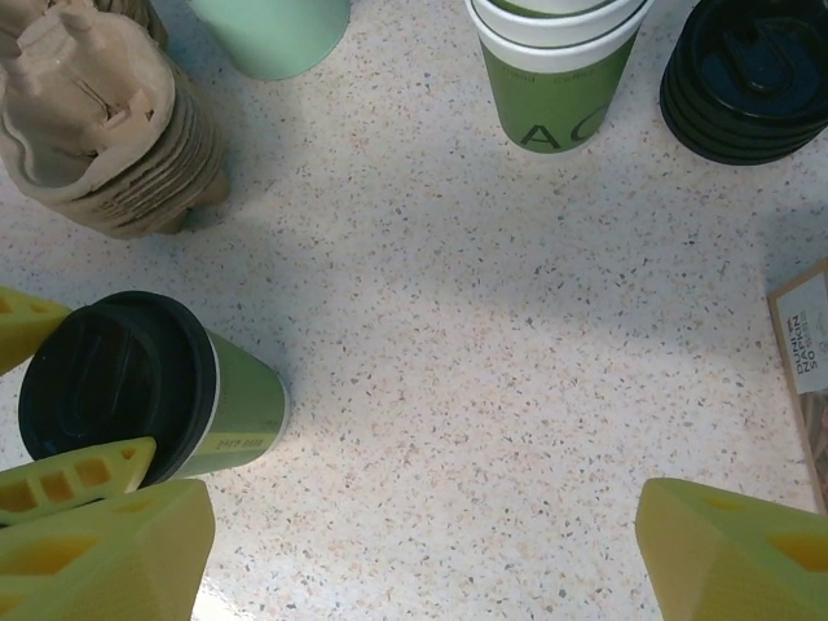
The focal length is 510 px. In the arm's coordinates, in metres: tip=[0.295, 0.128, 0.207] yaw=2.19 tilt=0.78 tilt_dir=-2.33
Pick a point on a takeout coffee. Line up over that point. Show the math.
Takeout coffee: at (239, 414)
Going straight down, the gripper lands at: (491, 482)
Error right in the picture ~ -0.111 m
Error up in the picture ~ 0.032 m
Picture right, in the arm's axes = (cos(yaw), sin(yaw)) = (cos(2.19), sin(2.19)) = (-0.580, 0.814)
Picture up, in the arm's axes = (-sin(yaw), cos(yaw)) = (-0.814, -0.580)
Move = error right * picture right + error up * picture up = -0.111 * (-0.580, 0.814) + 0.032 * (-0.814, -0.580) = (0.038, -0.109) m
Target = tip + move = (0.295, 0.128) + (0.038, -0.109) = (0.333, 0.019) m
Length of the move = sqrt(0.038**2 + (-0.109)**2) = 0.115 m
Lined up already (within 0.02 m)? 0.115 >= 0.02, so no
